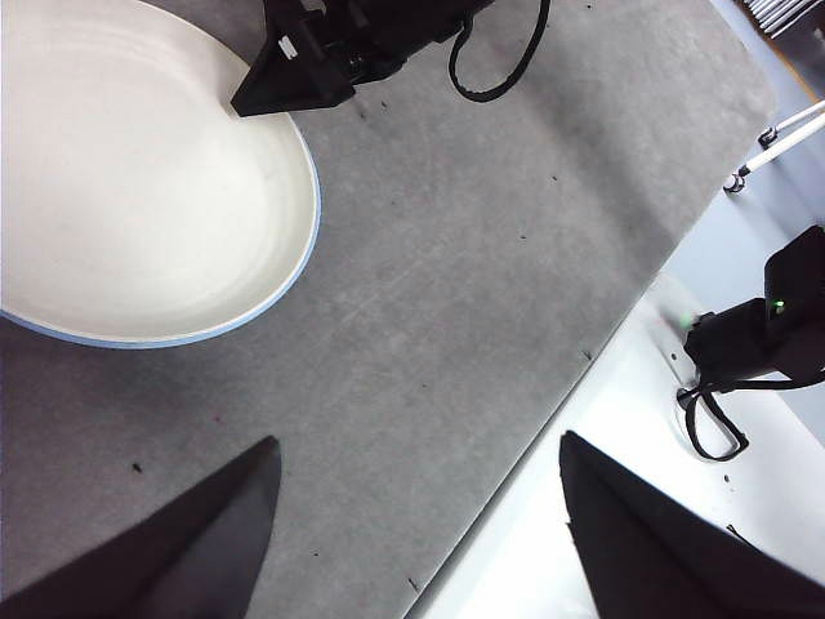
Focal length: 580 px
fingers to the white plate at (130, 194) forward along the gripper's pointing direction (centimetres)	20.2
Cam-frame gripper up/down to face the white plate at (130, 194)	up
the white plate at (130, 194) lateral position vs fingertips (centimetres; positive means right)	-15.2
